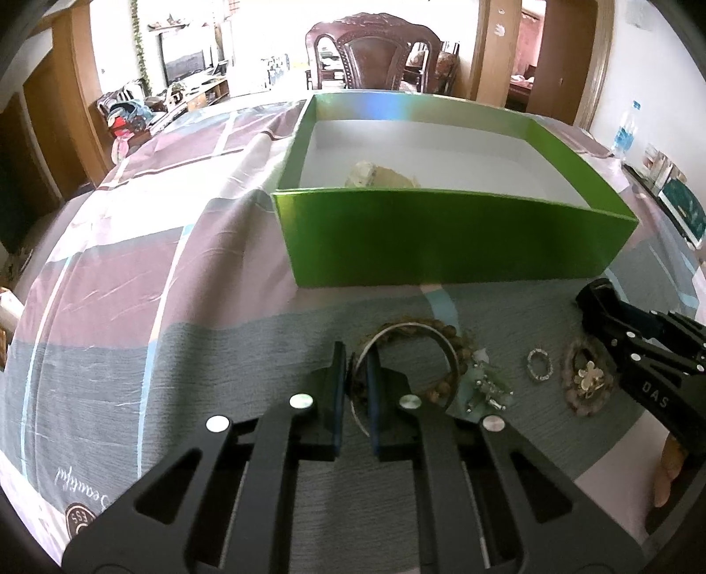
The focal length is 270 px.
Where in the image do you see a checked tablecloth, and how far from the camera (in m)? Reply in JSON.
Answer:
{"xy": [133, 265], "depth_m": 0.185}

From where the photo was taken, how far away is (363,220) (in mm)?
131

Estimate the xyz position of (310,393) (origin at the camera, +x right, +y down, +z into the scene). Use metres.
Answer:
(-0.014, 0.037, 0.084)

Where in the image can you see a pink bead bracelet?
(587, 382)

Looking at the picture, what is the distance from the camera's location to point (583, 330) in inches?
5.89

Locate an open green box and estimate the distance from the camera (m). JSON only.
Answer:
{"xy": [441, 234], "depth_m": 0.139}

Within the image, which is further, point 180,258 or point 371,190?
point 180,258

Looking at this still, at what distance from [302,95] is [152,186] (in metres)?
0.386

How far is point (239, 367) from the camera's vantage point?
137 mm

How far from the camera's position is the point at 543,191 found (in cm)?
25.6

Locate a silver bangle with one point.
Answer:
(415, 329)

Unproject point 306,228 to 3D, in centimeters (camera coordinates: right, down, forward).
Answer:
(-2.4, -2.7, 13.4)

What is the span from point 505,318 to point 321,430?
0.143 metres

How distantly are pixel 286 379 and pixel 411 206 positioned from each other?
0.108 m

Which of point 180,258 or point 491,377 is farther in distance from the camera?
point 180,258

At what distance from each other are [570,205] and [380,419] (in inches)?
6.15

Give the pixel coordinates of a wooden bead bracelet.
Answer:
[459,349]

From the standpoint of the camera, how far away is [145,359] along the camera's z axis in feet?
0.442

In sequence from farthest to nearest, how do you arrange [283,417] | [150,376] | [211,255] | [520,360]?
1. [211,255]
2. [520,360]
3. [150,376]
4. [283,417]

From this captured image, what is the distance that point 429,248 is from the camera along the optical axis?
14.7cm

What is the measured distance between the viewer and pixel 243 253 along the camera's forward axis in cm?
18.9

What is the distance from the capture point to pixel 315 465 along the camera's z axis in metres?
0.107
